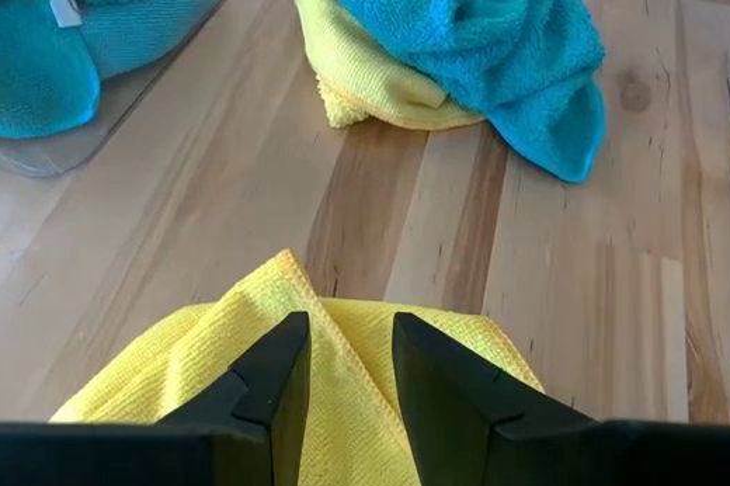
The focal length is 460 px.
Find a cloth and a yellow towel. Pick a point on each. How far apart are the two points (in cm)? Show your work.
Cloth: at (510, 54), depth ≈ 23.1 cm
Yellow towel: at (369, 86), depth ≈ 23.4 cm
Offset across the image ≈ 7.4 cm
Depth offset = 23.4 - 23.1 = 0.3 cm
Straight-line distance = √(offset across the image² + depth offset²) = √(7.4² + 0.3²) = 7.4 cm
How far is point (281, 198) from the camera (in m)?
0.236
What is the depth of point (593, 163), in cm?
23.6
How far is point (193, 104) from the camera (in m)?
0.268
